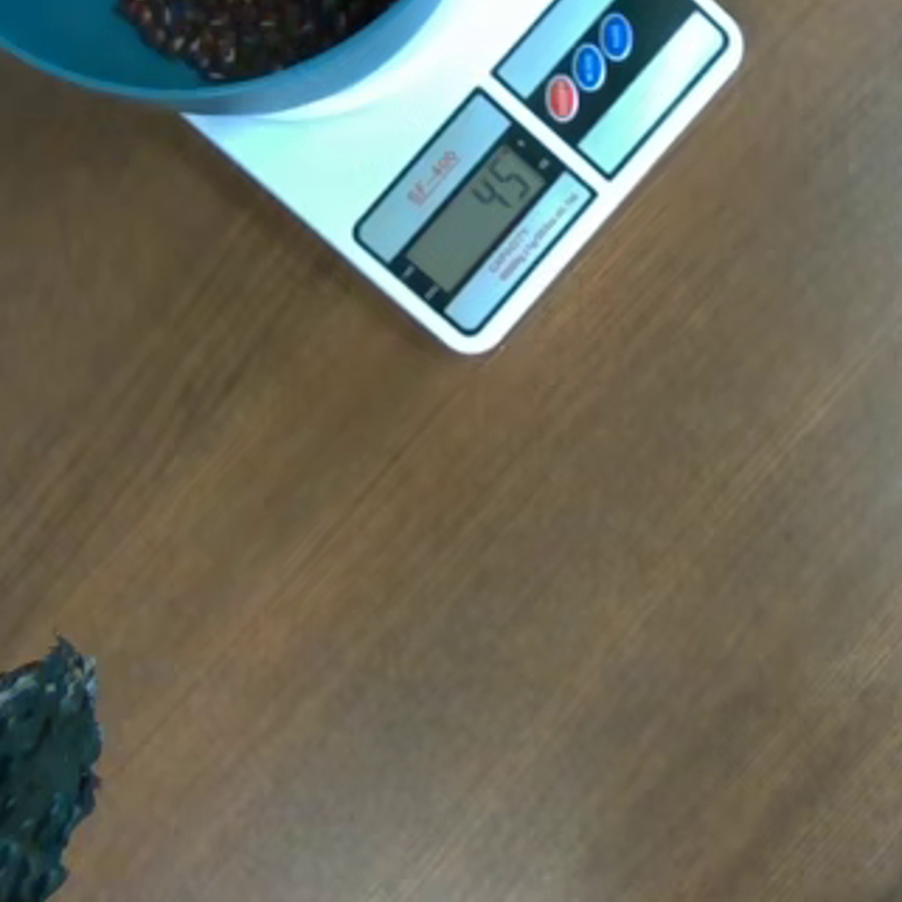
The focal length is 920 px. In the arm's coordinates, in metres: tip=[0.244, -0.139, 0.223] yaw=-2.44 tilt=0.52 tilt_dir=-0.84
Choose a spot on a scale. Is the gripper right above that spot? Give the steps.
Scale: pixel (462, 167)
Going straight down, the gripper lands at: (544, 536)
Gap right in the image ~ -0.028 m
Gap up in the image ~ 0.127 m
Image right, in the arm's axes = (cos(yaw), sin(yaw)) = (cos(-2.44), sin(-2.44)) = (-0.764, -0.645)
Image up, in the arm's axes = (-sin(yaw), cos(yaw)) = (0.645, -0.764)
Move = gap right * image right + gap up * image up = -0.028 * (-0.764, -0.645) + 0.127 * (0.645, -0.764) = (0.103, -0.079) m
Goal = tip + move = (0.244, -0.139) + (0.103, -0.079) = (0.347, -0.218) m
Distance to move = sqrt(0.103**2 + (-0.079)**2) = 0.130 m
Lined up (within 0.02 m)? 0.130 >= 0.02, so no
